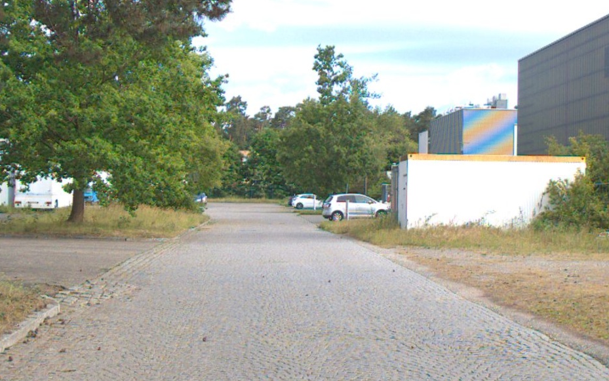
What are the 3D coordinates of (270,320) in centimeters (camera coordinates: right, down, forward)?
(-42, 151, 1297)

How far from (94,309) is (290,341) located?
431 centimetres

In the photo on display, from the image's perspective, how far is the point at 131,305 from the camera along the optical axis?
1450 centimetres

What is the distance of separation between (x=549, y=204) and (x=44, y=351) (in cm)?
2800

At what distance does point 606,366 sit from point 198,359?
3.76 metres

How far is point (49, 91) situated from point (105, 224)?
233 inches

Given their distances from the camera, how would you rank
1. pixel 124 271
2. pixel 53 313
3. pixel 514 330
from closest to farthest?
pixel 514 330, pixel 53 313, pixel 124 271

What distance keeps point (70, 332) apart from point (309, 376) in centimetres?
397

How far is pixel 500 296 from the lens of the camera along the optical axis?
16352mm

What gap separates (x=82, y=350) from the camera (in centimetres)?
1042

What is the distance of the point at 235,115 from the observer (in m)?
36.8

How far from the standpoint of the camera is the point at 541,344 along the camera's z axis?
10.9 meters

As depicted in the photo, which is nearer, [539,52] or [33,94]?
[33,94]

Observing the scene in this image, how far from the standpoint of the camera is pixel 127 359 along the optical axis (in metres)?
9.83

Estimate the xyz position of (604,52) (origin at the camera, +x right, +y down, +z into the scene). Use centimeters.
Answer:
(1560, -682, 5557)

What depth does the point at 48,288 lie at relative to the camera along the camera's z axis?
1564 centimetres

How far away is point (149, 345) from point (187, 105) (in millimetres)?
25521

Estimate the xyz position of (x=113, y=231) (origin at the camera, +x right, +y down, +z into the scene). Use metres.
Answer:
(-6.44, 1.33, 35.50)

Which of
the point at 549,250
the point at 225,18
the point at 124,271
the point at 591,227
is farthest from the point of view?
the point at 591,227

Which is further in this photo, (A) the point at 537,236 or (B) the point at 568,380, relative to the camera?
(A) the point at 537,236

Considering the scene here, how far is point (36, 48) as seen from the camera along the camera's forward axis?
33.6 metres

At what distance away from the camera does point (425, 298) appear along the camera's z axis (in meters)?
16.0
